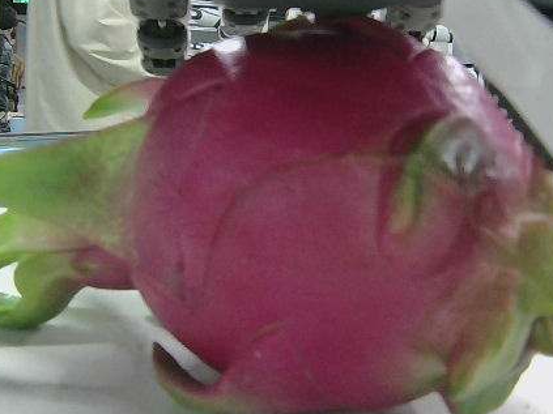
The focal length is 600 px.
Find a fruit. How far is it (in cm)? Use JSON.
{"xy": [322, 217], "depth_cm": 11.5}
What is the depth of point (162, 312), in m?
0.13
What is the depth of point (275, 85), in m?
0.12
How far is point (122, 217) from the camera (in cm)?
13.3
